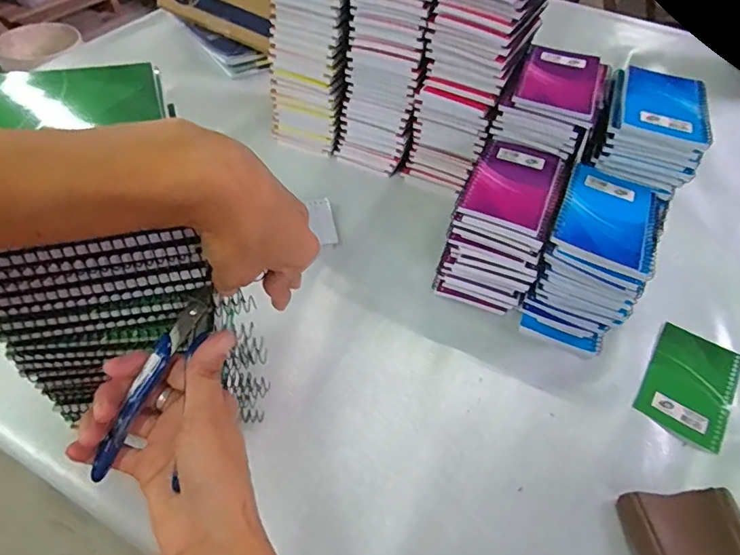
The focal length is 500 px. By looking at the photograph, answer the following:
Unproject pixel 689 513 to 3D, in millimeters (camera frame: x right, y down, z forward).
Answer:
(255, 189, 398)

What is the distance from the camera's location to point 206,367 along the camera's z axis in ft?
0.935

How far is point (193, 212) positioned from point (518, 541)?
0.364m

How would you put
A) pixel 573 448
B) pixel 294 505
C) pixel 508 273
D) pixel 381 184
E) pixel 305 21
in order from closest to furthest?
1. pixel 294 505
2. pixel 573 448
3. pixel 508 273
4. pixel 305 21
5. pixel 381 184

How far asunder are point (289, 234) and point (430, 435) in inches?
10.68

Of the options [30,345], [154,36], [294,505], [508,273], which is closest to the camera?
[30,345]

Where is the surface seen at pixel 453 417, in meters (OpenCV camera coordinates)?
(0.079, 0.132, 0.468)

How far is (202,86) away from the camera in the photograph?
0.820 meters

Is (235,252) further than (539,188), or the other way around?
(539,188)

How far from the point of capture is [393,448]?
1.466 ft

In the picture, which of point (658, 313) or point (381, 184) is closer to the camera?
point (658, 313)

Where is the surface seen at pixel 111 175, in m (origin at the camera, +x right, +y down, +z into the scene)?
(-0.103, -0.040, 0.198)

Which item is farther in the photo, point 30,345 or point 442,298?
point 442,298

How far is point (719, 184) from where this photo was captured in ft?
2.359

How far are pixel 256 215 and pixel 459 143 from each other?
0.438m

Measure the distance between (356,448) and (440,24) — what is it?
0.438 m

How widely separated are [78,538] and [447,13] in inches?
51.98

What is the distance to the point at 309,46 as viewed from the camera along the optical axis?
1.995 ft

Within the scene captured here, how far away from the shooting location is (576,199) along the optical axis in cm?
50.2

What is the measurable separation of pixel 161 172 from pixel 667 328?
0.542 metres

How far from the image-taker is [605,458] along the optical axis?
451mm

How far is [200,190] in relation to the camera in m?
0.215

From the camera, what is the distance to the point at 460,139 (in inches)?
24.23
